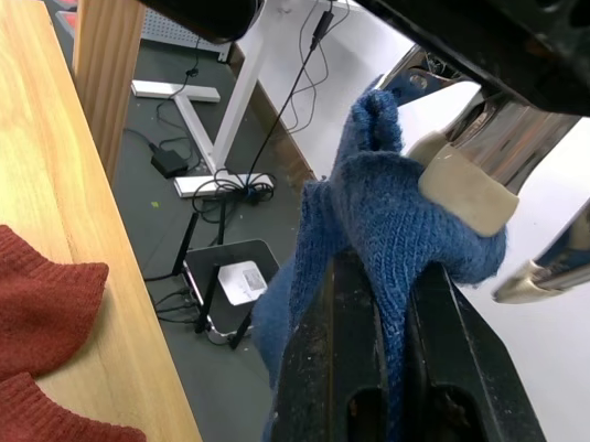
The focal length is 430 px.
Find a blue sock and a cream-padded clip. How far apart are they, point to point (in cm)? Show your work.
Blue sock: at (367, 223), depth ≈ 8.0 cm
Cream-padded clip: at (472, 182), depth ≈ 8.5 cm
Gap in the image plane ≈ 2.3 cm
Depth gap = 8.5 − 8.0 = 0.5 cm
Distance = √(gap in the image plane² + depth gap²) = √(2.3² + 0.5²) = 2.4 cm
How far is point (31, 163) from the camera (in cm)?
29.4
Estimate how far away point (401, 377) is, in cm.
6.7
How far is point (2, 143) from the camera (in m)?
0.296
